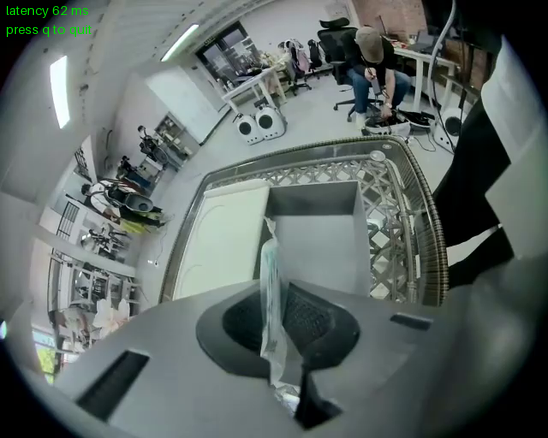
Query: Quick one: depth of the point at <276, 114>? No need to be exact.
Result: 1.4 metres
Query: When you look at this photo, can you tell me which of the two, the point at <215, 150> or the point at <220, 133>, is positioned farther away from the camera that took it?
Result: the point at <220, 133>
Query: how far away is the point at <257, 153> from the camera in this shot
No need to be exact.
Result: 1.6 metres
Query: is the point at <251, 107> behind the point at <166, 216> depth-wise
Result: yes
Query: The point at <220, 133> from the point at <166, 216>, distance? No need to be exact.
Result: 2.3 metres
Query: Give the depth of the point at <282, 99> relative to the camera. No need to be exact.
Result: 2.2 metres
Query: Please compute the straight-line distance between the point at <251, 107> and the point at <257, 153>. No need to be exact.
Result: 2.3 metres
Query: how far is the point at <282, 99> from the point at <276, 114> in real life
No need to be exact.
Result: 1.5 metres
